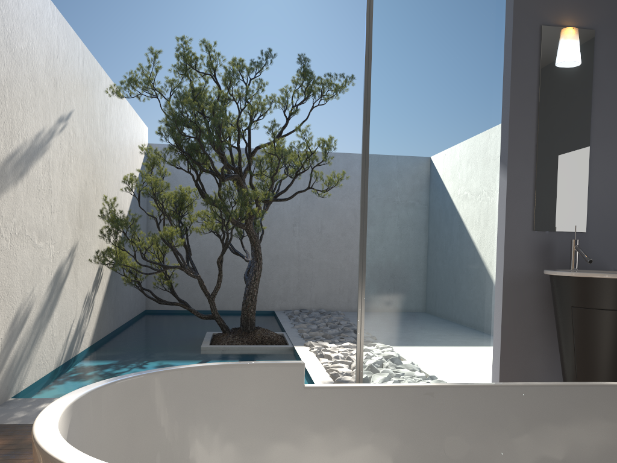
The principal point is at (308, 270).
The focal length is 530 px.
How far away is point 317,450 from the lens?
1615 mm

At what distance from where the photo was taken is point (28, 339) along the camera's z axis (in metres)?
3.92

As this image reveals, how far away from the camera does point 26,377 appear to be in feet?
12.8

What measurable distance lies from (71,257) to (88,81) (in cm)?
182

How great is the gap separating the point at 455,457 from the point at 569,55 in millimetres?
2740

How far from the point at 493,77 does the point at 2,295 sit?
3.47 m

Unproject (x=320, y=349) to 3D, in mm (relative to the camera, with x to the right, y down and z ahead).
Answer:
(129, 829, 5585)

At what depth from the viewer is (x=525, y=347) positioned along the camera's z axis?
3.38m

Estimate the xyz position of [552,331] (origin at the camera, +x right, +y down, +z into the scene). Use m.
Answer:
(1.56, 0.39, 3.40)

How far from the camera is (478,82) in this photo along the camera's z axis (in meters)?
3.39

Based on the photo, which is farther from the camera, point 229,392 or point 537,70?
point 537,70

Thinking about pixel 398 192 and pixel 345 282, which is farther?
pixel 345 282

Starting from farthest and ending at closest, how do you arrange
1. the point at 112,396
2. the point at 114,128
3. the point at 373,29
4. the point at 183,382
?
the point at 114,128 → the point at 373,29 → the point at 183,382 → the point at 112,396

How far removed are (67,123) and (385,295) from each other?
329 cm

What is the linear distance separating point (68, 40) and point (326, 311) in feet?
19.0

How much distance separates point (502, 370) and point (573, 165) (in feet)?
4.49

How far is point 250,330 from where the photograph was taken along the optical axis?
20.2 ft

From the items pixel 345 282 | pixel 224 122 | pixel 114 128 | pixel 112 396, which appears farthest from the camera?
pixel 345 282

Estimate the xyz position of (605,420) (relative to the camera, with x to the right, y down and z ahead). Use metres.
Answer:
(0.97, 0.49, 1.74)

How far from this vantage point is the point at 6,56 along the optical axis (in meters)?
3.47

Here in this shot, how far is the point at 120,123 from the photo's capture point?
6788mm

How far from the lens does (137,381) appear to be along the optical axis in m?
1.41

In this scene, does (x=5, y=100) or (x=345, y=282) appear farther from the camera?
(x=345, y=282)
